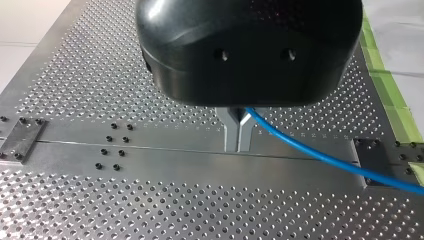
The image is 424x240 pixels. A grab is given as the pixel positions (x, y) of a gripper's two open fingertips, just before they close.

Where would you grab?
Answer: [[365, 217], [373, 170]]

